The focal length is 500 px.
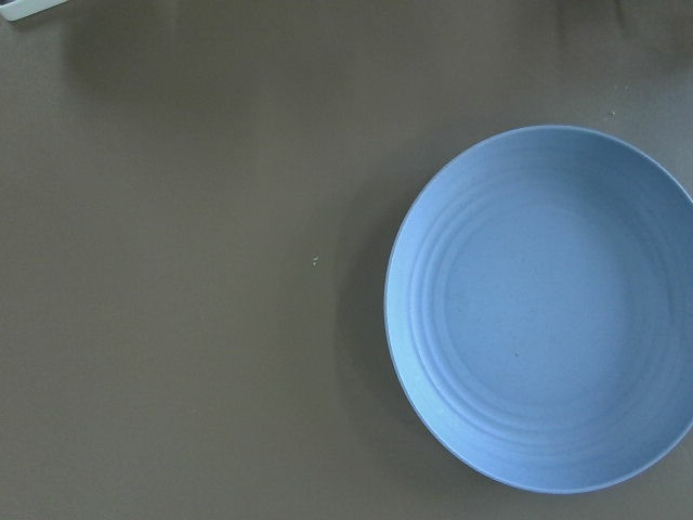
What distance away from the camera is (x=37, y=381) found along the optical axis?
294mm

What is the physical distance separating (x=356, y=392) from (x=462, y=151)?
0.173 m

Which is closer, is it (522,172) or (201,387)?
(201,387)

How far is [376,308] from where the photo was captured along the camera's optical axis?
323 millimetres

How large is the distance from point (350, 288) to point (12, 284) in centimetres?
20.1

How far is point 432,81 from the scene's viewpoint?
337mm

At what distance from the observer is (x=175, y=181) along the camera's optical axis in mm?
312

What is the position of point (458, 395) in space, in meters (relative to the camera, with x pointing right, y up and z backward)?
(0.070, -0.084, -0.318)

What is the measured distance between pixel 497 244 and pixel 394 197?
0.244ft

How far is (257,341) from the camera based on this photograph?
31.1 cm

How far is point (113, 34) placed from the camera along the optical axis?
31.3 centimetres

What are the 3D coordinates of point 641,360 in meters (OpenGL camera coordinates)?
(0.197, -0.065, -0.336)

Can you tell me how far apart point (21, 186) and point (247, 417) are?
7.63 inches

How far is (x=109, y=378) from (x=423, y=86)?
0.271 metres

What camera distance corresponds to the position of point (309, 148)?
0.324m

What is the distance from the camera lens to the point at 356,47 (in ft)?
1.090

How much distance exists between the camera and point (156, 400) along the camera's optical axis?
0.301 meters

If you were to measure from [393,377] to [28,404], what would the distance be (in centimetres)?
21.7

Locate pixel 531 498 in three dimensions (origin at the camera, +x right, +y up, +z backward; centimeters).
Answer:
(12.0, -15.4, -32.7)

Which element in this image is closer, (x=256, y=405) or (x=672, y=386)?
(x=256, y=405)

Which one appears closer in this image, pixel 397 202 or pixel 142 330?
pixel 142 330
